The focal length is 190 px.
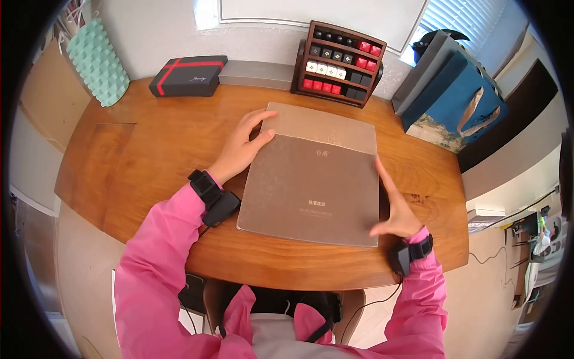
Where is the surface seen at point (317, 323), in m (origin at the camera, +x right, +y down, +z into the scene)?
(0.063, 0.368, 0.342)

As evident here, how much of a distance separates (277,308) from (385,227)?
337mm

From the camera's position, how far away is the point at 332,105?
0.438 metres

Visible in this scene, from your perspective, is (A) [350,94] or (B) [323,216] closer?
(B) [323,216]

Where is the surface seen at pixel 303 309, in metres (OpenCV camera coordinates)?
(0.028, 0.325, 0.361)

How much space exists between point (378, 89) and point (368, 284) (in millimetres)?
498

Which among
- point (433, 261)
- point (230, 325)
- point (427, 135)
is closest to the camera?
point (433, 261)

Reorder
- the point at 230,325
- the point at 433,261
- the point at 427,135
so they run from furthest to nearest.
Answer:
the point at 427,135 > the point at 230,325 > the point at 433,261

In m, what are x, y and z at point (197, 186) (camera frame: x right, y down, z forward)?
(-0.144, 0.018, 0.254)

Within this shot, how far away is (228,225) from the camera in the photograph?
11.73 inches

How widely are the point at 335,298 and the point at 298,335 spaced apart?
0.669 ft

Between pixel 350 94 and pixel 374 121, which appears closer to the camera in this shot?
pixel 350 94

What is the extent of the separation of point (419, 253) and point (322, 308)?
11.95 inches

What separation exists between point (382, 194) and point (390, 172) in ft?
0.352

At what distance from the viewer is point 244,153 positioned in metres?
0.289

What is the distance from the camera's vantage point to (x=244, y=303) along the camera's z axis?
35.3 cm

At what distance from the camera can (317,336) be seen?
0.314m

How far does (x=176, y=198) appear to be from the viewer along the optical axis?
241mm

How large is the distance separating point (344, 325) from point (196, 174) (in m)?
0.622

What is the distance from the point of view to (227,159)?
28.5 cm

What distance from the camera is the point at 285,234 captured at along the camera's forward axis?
0.262 meters

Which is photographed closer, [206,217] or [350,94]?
[206,217]

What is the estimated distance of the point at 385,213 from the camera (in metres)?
0.291
